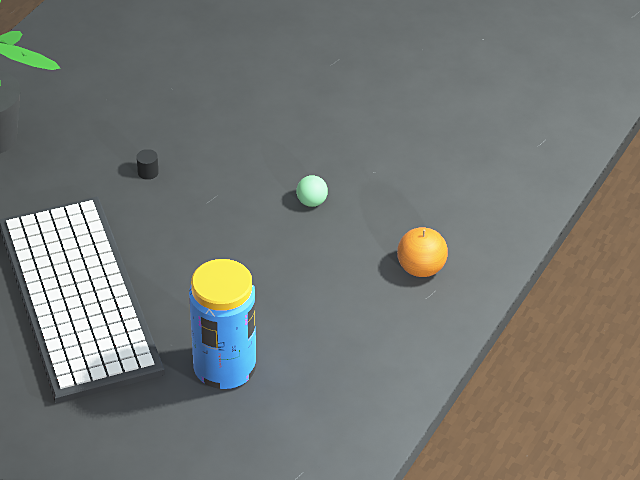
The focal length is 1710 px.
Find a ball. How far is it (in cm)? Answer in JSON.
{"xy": [312, 191], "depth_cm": 215.4}
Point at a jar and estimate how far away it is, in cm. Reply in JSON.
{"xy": [223, 323], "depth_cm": 188.5}
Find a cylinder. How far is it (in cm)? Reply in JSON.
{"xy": [147, 164], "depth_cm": 219.3}
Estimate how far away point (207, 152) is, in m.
2.249
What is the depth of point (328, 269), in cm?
210.8
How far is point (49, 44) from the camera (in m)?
2.396
